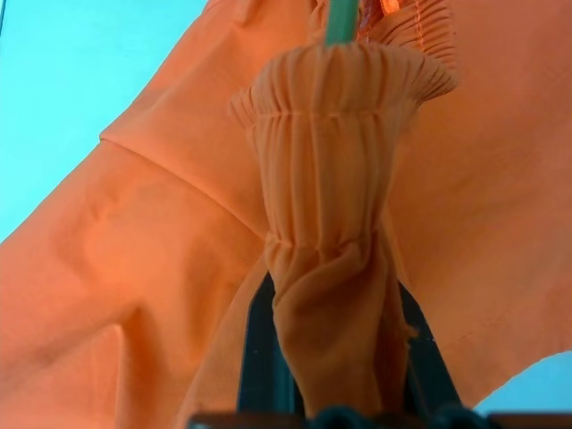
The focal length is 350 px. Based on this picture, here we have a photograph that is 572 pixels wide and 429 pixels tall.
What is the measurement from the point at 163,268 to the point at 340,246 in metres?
0.088

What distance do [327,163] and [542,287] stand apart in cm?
13.5

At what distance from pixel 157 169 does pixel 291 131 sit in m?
0.088

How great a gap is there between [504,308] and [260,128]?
136 millimetres

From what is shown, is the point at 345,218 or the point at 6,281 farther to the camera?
the point at 6,281

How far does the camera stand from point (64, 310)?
5.64 inches

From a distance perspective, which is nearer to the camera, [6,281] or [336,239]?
[336,239]

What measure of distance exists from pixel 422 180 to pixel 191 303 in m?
0.103

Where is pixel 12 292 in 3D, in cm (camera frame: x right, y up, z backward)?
(-11.6, -3.3, -14.6)

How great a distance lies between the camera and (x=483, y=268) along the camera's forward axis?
14.7 centimetres

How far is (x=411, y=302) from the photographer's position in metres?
0.071

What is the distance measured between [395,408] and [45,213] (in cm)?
15.1

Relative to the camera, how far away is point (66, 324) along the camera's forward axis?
0.468 ft

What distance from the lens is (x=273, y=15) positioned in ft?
0.474

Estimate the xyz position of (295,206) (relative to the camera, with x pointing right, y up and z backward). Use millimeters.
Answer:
(2, 1, -62)

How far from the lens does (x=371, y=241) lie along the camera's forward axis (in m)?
0.064

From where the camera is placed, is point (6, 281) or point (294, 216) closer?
point (294, 216)

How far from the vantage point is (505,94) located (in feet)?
0.482

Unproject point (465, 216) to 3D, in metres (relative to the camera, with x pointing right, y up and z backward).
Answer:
(0.075, -0.001, -0.148)

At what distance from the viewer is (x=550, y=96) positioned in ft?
0.479

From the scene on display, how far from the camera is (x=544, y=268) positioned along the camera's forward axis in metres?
0.143
